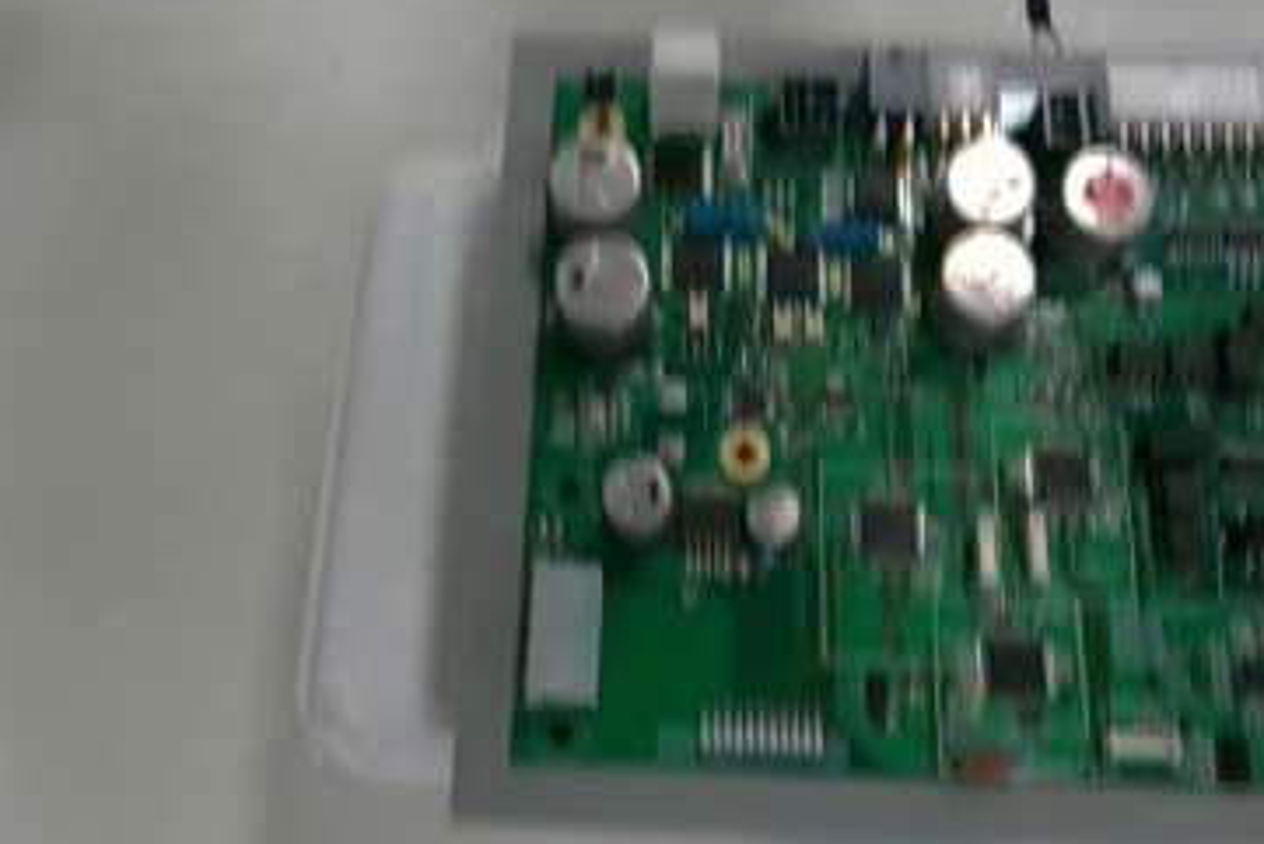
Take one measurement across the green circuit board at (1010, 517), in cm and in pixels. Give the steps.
True size ≈ 13.0 cm
Endpoints: (1002, 782), (1024, 106)
Size in the image = √((1024 − 1002)² + (782 − 106)²) = 676 px
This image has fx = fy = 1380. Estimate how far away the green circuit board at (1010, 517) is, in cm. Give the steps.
Depth = focal length × true size ÷ size in the image = 1380 × 13.0 ÷ 676 = 26.5 cm
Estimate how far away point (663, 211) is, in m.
0.278
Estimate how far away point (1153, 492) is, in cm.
25.6
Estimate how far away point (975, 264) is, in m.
0.257
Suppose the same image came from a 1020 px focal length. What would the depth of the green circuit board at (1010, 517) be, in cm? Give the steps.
Depth = focal length × true size ÷ size in the image = 1020 × 13.0 ÷ 676 = 19.6 cm
